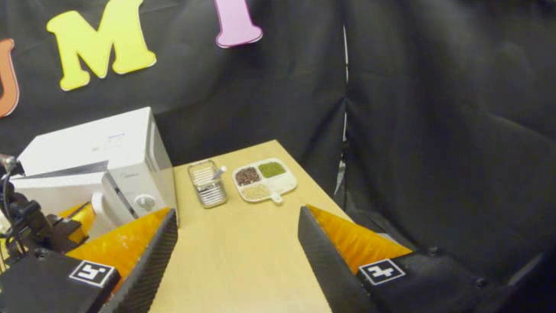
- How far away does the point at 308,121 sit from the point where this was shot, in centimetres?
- It's roughly 99.8 cm from the lens.
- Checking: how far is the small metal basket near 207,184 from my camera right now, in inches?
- Maybe 24.4 in.
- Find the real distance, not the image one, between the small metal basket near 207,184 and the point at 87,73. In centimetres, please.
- Around 57.0 cm, point to point.
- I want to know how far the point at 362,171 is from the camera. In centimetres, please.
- Roughly 110.9 cm from the viewpoint.
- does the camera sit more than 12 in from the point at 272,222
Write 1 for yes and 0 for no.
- 1
